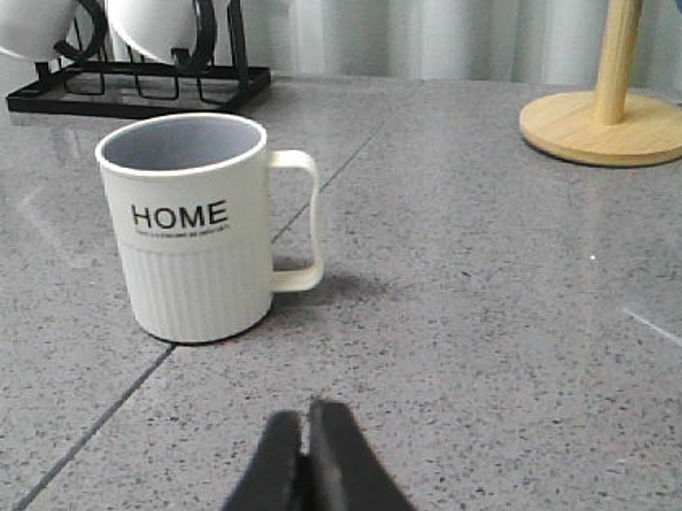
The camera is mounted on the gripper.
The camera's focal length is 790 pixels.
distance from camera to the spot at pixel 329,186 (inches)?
Approximately 22.1 in.

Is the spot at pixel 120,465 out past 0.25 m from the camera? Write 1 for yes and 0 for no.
1

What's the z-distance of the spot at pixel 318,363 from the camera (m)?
It's roughly 0.381 m from the lens.

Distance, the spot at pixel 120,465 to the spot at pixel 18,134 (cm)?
Close to 44.3 cm.

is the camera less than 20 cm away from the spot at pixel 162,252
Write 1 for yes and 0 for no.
0

